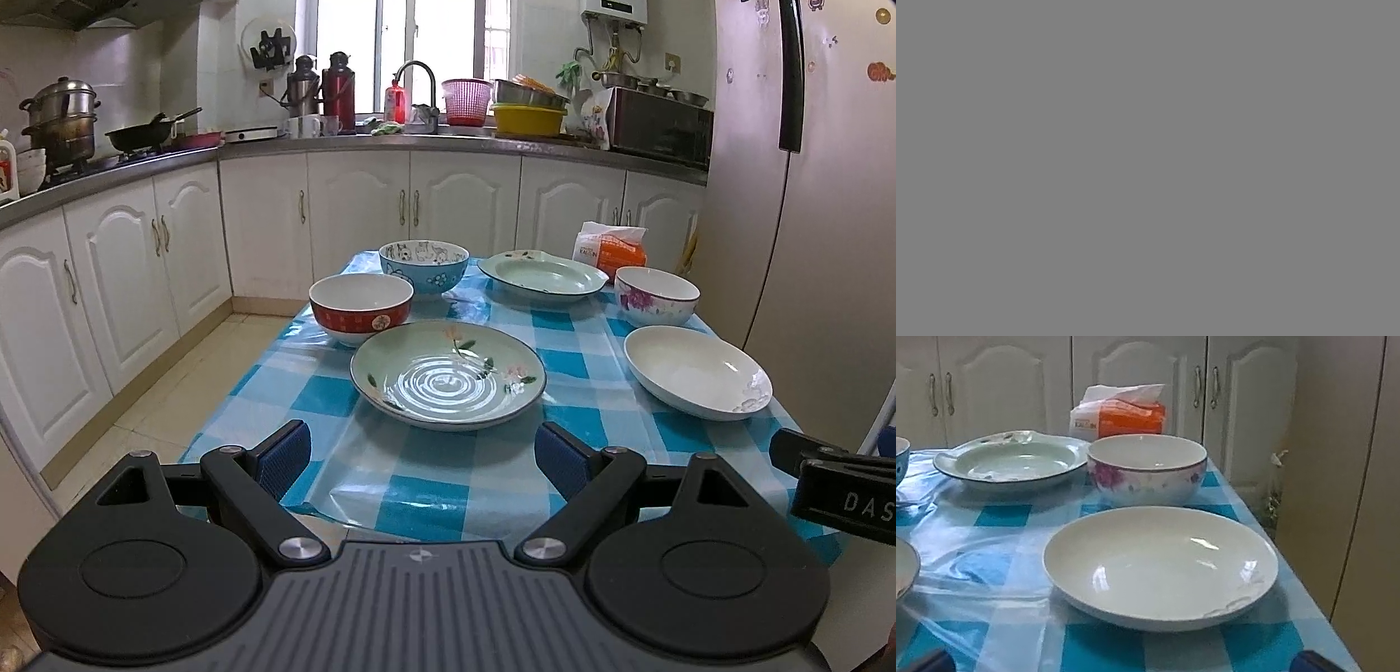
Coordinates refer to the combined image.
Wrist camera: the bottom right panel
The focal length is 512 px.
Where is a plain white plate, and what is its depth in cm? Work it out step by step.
Position in the image: (1160, 566)
Edge pixels: (1045, 569), (1278, 569)
Size in the image = 1278 - 1045 = 233 px
True size ~ 15.8 cm
Depth = focal length * true size / size in the image = 512 * 15.8 / 233 = 34.7 cm
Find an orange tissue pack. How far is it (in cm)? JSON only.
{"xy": [1120, 413], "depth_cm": 61.9}
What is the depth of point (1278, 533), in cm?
123.1
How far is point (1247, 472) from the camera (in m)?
1.535
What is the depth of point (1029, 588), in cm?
35.5
